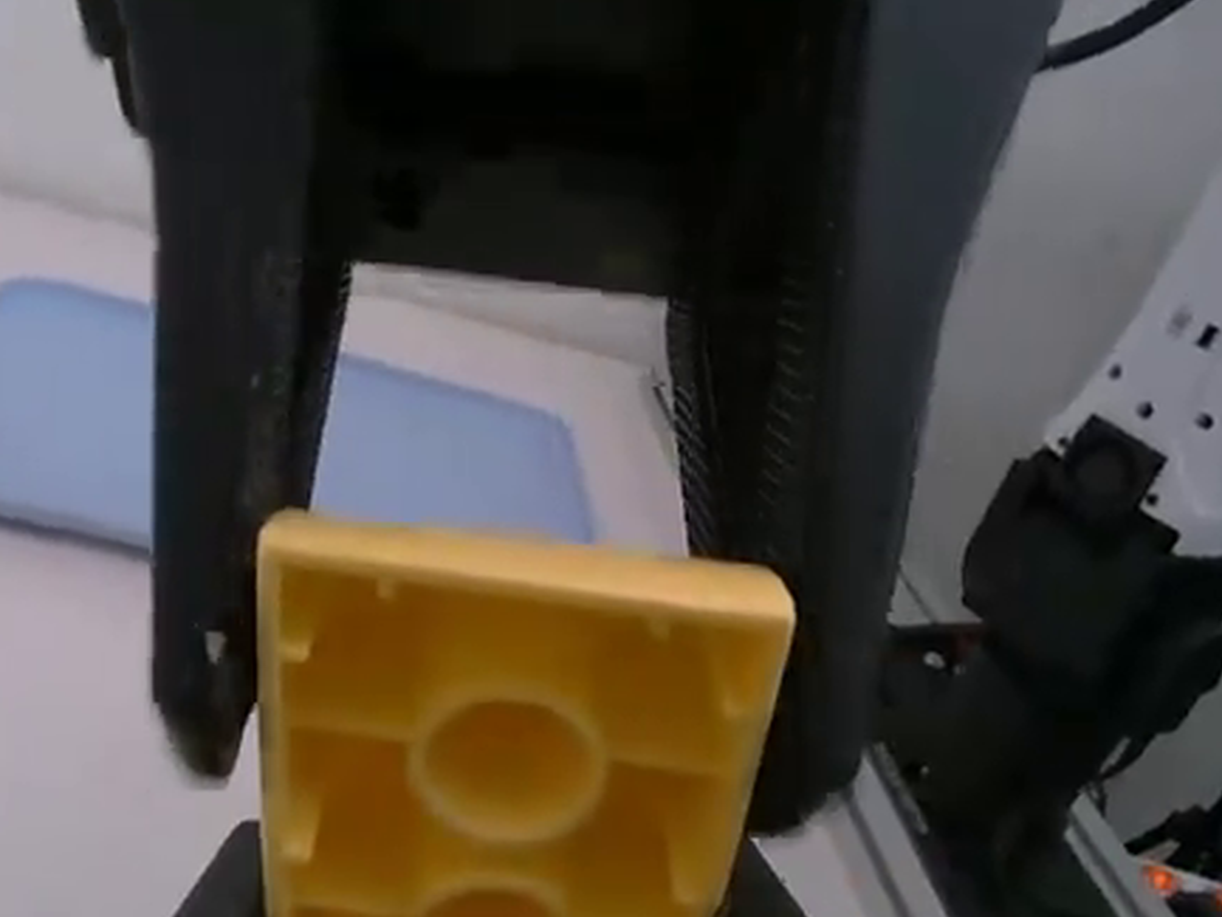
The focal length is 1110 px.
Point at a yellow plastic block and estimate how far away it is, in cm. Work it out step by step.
Pixel: (517, 729)
Edges: (267, 804), (729, 858)
Size in pixels = sqrt((729 - 267)**2 + (858 - 804)**2) = 465 px
Physical size ~ 3.1 cm
Depth = focal length * physical size / size in pixels = 1110 * 3.1 / 465 = 7.4 cm
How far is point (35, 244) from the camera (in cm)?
79.8
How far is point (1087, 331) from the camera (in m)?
0.962
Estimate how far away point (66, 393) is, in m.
0.615
